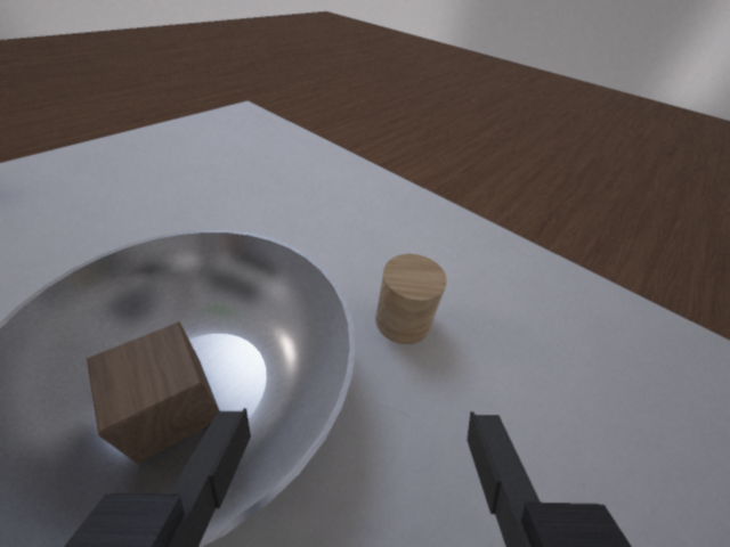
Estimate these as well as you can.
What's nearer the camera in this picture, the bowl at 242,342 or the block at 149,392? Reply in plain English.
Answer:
That would be the block.
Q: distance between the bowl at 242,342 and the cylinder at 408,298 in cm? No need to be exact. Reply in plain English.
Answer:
Around 12 centimeters.
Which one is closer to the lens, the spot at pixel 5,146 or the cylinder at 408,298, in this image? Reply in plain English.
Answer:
The cylinder at 408,298, it seems.
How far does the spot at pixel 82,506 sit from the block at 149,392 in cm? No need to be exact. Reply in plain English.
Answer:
Approximately 5 centimeters.
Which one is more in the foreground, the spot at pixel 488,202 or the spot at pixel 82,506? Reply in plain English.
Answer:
The spot at pixel 82,506, I think.
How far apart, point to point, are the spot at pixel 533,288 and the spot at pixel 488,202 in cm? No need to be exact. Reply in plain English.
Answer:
I'd say 158 centimeters.
